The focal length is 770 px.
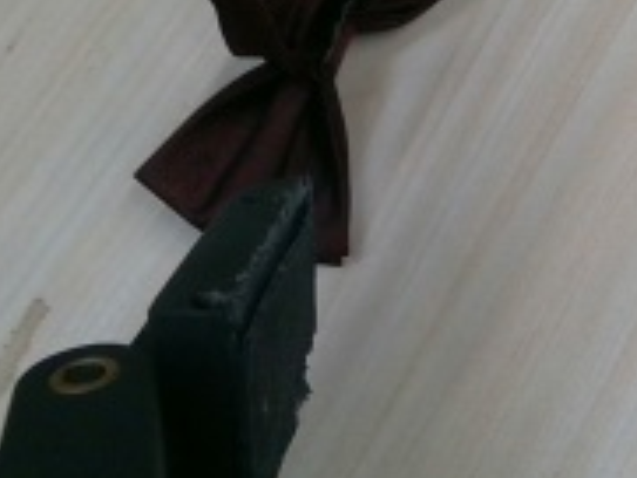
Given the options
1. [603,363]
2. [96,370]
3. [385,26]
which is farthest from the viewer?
[385,26]

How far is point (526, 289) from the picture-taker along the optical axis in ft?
0.667

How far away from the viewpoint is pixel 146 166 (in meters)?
0.227

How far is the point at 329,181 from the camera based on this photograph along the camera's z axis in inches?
8.40

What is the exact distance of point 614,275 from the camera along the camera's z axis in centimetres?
19.9

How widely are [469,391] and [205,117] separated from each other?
0.106 meters

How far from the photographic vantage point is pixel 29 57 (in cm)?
24.1

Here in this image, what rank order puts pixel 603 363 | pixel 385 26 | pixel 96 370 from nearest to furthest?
pixel 96 370
pixel 603 363
pixel 385 26

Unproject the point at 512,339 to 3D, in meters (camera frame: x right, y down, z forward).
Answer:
(0.052, 0.027, 0.202)

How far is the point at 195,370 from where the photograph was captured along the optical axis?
75 millimetres

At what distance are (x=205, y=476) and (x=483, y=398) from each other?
137 mm

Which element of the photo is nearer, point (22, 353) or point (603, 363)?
point (603, 363)

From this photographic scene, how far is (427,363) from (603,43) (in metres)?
0.103

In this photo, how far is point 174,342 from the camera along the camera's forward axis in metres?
0.075

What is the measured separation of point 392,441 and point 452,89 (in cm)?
9.8

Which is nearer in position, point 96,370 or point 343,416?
point 96,370

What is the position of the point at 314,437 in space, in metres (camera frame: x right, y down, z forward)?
(0.000, 0.053, 0.210)

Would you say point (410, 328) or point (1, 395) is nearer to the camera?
point (410, 328)

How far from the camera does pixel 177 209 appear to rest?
0.223 m

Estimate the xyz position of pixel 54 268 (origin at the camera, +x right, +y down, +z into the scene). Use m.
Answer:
(-0.073, 0.008, 0.231)

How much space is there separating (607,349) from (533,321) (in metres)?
0.021

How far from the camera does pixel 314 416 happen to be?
211 mm

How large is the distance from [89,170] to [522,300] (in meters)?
0.129
